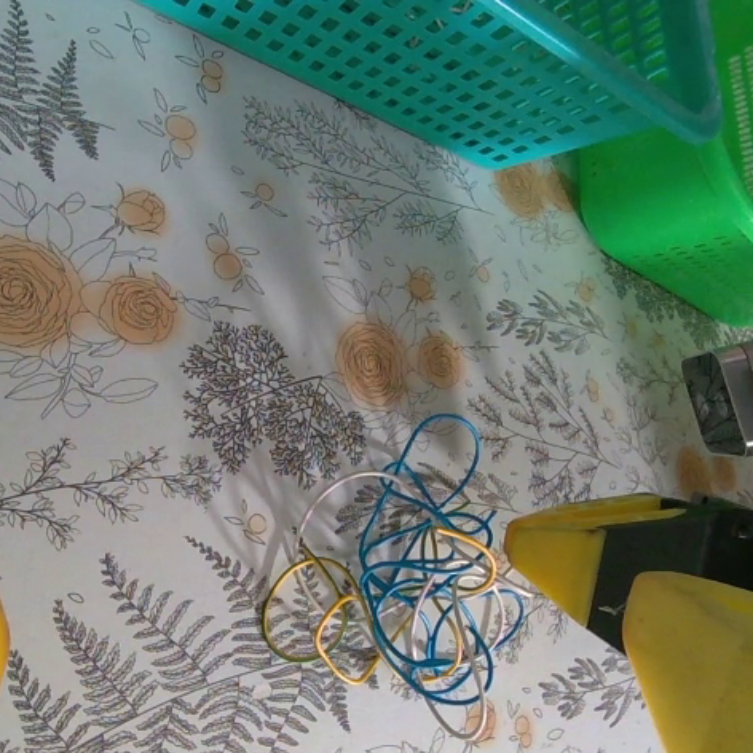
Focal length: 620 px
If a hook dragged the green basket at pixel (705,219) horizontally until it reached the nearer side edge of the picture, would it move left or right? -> Right.
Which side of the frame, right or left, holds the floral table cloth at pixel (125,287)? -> Left.
